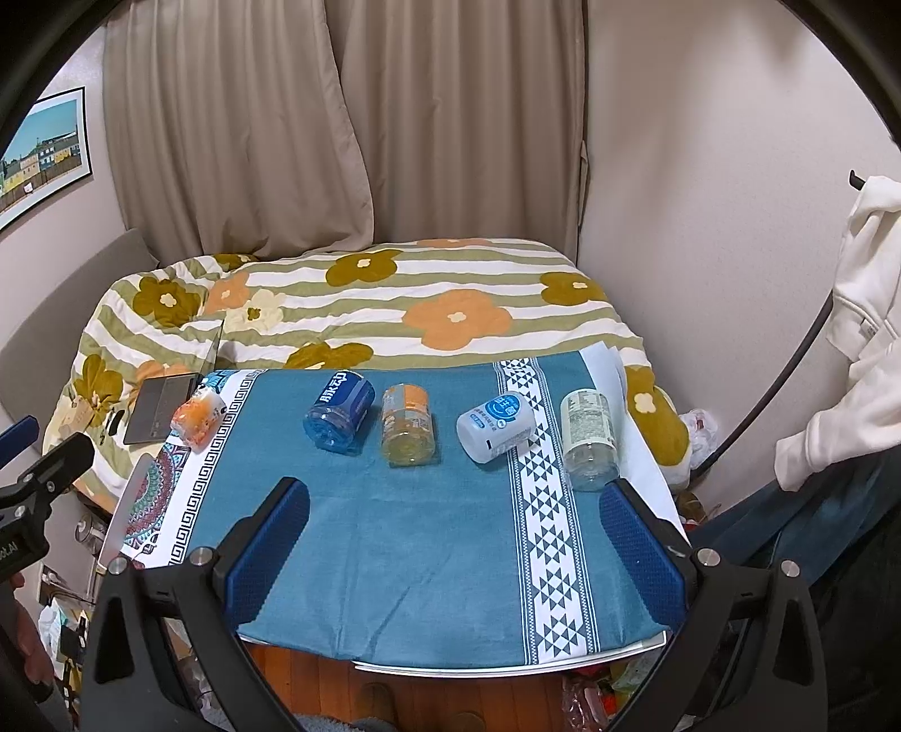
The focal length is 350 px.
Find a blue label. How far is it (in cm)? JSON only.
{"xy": [502, 407], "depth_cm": 37.5}
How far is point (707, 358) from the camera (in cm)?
70.3
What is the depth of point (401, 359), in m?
0.818
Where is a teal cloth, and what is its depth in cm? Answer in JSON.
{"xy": [420, 565], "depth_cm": 30.6}
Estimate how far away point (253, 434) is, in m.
0.425
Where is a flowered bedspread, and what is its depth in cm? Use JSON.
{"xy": [436, 300], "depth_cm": 98.5}
